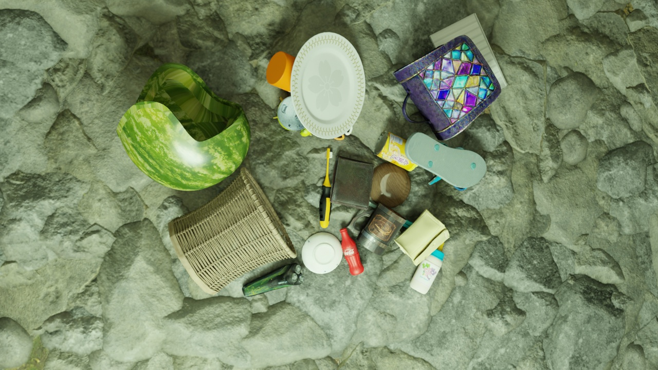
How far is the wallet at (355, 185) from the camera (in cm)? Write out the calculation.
Edges: (355, 159), (347, 206)
Actual size ≈ 11.7 cm
Apparent size = √((355 - 347)² + (206 - 159)²) = 48 px
Focal length ≈ 470 px
Depth = focal length · actual size / apparent size = 470 · 11.7 / 48 = 114.6 cm
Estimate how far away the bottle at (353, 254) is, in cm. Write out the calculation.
Edges: (342, 228), (358, 274)
Actual size ≈ 12.2 cm
Apparent size = √((358 - 342)² + (274 - 228)²) = 49 px
Depth = focal length · actual size / apparent size = 470 · 12.2 / 49 = 117.0 cm
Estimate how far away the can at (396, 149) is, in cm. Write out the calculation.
Edges: (375, 145), (417, 165)
Actual size ≈ 11.5 cm
Apparent size = √((417 - 375)² + (165 - 145)²) = 47 px
Depth = focal length · actual size / apparent size = 470 · 11.5 / 47 = 115.0 cm
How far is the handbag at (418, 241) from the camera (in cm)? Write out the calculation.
Edges: (404, 254), (438, 220)
Actual size ≈ 12.0 cm
Apparent size = √((438 - 404)² + (254 - 220)²) = 48 px
Depth = focal length · actual size / apparent size = 470 · 12.0 / 48 = 117.5 cm
